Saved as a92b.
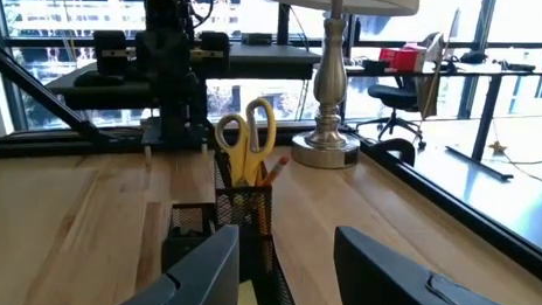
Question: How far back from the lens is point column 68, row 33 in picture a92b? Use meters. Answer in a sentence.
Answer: It's 3.1m away.

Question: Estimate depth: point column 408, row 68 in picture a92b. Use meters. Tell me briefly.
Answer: 2.6m, roughly.

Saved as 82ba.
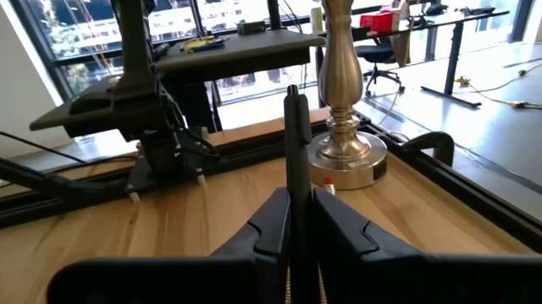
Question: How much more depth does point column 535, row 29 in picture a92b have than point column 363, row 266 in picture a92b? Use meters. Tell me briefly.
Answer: 4.1m, approximately.

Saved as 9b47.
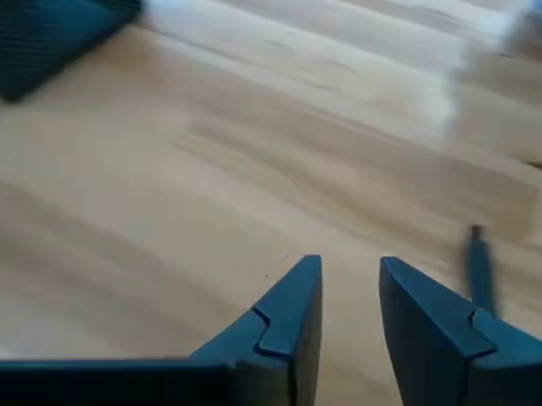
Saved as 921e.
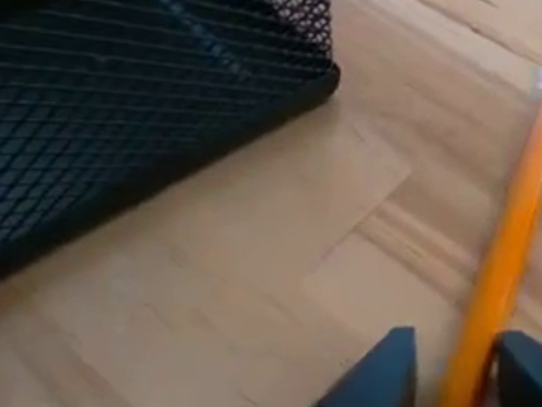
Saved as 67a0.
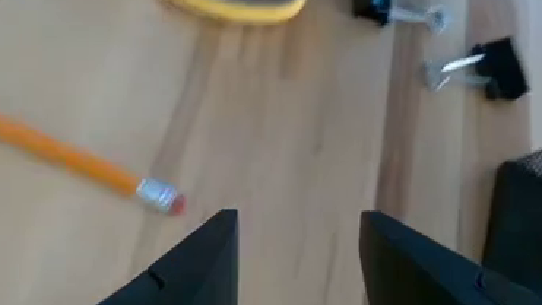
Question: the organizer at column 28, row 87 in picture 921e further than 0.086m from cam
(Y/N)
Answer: Y

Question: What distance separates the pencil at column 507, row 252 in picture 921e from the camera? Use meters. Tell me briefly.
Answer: 0.1m from the camera.

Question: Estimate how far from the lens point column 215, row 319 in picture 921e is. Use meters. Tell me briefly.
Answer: Estimated at 0.1m.

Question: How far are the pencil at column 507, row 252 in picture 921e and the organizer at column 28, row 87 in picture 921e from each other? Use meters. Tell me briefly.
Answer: Best guess: 0.1m.

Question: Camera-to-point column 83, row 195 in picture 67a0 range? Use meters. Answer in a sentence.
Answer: It's roughly 0.2m from the lens.

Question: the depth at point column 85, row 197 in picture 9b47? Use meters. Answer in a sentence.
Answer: It's 0.2m away.

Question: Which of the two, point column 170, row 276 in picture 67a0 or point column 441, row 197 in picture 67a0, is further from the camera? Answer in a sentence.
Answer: I'd go with point column 441, row 197 in picture 67a0.

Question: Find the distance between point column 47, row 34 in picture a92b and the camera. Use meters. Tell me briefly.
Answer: 3.1m from the camera.

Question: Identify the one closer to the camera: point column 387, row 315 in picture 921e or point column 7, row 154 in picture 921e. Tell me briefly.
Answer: point column 387, row 315 in picture 921e

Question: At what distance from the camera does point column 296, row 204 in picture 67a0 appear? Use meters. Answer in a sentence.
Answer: The camera is 0.2m from point column 296, row 204 in picture 67a0.

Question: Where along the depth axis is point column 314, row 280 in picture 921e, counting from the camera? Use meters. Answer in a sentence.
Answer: It's roughly 0.1m from the lens.

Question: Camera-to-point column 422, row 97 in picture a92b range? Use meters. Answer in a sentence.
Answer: I'd say 3.2m.

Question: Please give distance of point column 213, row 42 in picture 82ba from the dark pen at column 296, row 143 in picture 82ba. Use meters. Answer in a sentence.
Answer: That's roughly 0.9m.

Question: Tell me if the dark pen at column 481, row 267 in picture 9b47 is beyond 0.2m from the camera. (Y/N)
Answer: N

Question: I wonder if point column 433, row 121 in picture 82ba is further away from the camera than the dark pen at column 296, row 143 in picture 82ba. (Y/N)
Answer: Y

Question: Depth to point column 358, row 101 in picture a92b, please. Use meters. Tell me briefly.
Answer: Roughly 3.6m.

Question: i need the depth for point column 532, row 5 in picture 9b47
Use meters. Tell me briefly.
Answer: About 0.3m from the camera.

